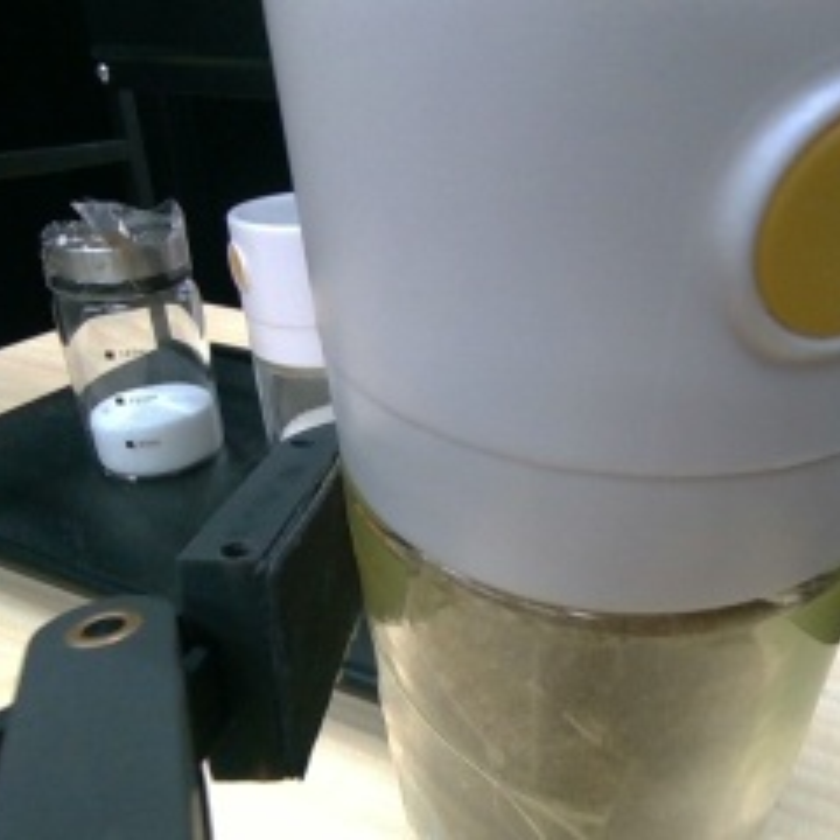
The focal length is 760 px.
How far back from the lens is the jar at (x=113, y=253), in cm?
30.0 cm

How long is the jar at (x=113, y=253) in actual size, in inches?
4.6 in

